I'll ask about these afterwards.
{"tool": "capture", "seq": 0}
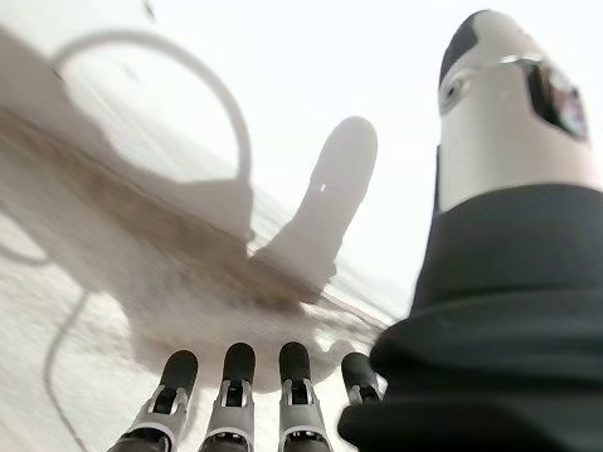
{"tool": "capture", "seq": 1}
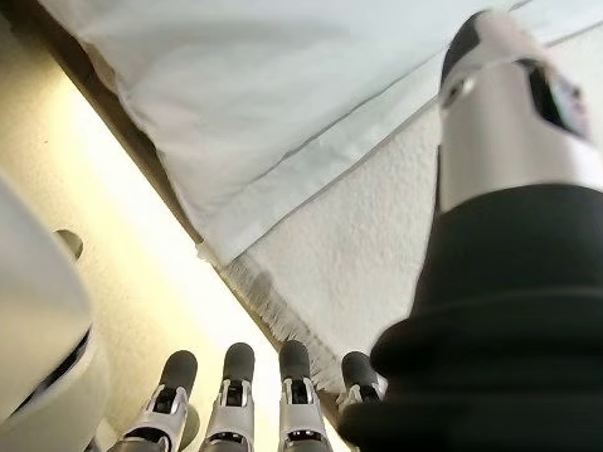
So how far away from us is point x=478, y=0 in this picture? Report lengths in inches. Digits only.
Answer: 13.4
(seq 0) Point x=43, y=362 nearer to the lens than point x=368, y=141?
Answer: No.
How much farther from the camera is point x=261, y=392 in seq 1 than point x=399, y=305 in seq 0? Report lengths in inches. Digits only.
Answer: 15.7
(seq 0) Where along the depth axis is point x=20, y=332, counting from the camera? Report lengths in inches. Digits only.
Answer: 8.5
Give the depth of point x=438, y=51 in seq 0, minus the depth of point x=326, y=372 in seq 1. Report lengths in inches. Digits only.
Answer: -8.6
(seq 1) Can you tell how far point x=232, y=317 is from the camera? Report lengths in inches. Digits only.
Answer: 24.6
